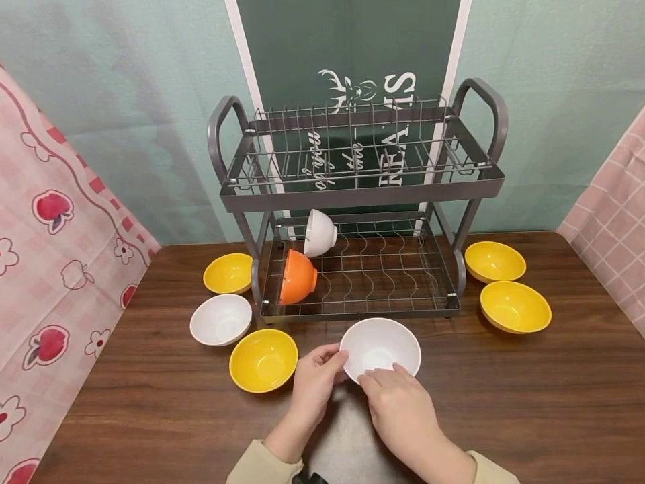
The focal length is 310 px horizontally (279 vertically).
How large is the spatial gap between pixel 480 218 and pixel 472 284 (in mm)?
190

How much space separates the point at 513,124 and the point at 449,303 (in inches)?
14.94

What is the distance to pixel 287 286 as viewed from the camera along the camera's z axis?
1.745 feet

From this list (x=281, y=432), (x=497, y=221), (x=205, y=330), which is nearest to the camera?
(x=281, y=432)

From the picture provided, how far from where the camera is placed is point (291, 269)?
0.54m

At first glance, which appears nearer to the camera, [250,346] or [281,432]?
[281,432]

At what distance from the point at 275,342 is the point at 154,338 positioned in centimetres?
26.7

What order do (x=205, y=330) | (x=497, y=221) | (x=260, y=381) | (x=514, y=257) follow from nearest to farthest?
(x=260, y=381)
(x=205, y=330)
(x=514, y=257)
(x=497, y=221)

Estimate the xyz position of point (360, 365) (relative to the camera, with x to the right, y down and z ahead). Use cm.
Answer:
(5.6, 20.4, 45.8)

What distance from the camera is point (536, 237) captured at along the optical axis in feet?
2.40

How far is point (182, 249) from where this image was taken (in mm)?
806

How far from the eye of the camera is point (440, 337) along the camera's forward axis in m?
0.57

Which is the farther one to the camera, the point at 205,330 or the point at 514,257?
the point at 514,257

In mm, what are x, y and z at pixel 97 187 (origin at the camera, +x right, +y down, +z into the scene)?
(-443, -120, 615)

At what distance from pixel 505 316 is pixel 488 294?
4.8 cm

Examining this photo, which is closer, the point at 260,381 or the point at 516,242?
the point at 260,381

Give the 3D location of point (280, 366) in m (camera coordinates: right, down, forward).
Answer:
(-0.070, 0.225, 0.507)

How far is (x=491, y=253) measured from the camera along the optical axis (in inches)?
24.58

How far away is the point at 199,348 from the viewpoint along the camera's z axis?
589mm

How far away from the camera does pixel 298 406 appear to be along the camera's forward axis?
0.38 metres

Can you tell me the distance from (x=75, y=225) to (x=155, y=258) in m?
0.23

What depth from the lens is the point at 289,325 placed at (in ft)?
1.99

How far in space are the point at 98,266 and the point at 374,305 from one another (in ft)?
1.79
